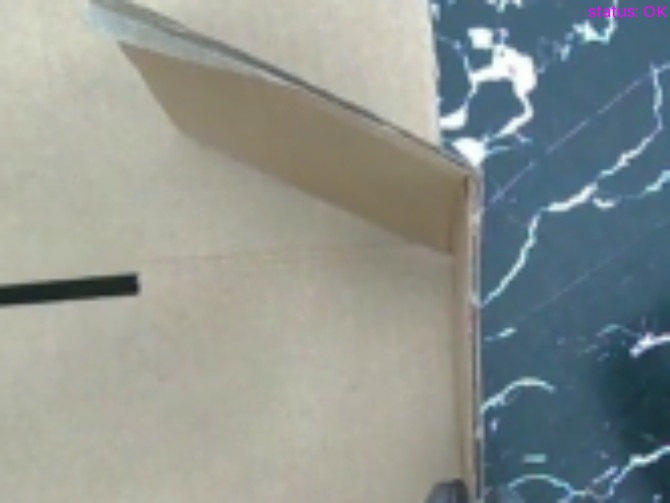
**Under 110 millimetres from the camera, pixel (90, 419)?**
nope

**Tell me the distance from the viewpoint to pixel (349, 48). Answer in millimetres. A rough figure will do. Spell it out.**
one hundred ninety-five millimetres

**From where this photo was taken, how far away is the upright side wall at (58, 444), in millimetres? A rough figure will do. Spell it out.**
one hundred ninety-nine millimetres

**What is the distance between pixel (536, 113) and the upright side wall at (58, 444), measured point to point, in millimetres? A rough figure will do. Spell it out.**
one hundred sixty-six millimetres

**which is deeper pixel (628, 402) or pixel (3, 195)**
pixel (628, 402)

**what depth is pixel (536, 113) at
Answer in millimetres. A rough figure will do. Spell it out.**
two hundred ninety-one millimetres

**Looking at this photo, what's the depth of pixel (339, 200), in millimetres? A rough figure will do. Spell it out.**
one hundred ninety-one millimetres

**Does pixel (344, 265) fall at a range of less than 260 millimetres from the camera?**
yep

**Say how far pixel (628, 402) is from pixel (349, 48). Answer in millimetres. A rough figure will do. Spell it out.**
one hundred forty-eight millimetres

